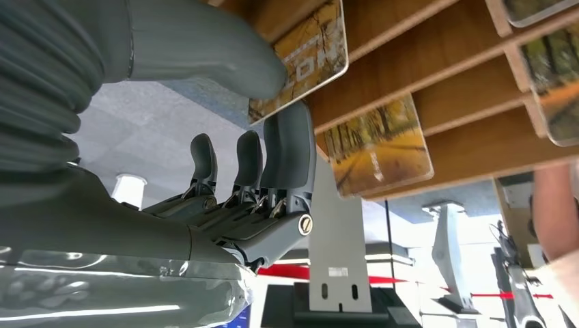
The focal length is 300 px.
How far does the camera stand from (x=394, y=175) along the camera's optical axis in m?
0.150

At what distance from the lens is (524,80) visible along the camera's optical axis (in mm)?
114

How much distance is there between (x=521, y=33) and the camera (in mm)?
102

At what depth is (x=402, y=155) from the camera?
14.8 centimetres

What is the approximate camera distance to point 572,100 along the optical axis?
0.107 meters

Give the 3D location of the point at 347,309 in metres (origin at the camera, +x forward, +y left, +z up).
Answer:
(0.947, -0.190, -0.457)

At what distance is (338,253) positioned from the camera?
1024 mm

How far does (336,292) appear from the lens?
3.188 feet

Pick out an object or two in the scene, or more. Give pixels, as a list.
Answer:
- rack (437, 61)

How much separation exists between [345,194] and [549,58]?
0.105 m

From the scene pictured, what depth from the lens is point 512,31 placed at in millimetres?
104

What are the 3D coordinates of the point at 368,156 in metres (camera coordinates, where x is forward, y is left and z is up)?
(0.160, -0.043, 0.006)
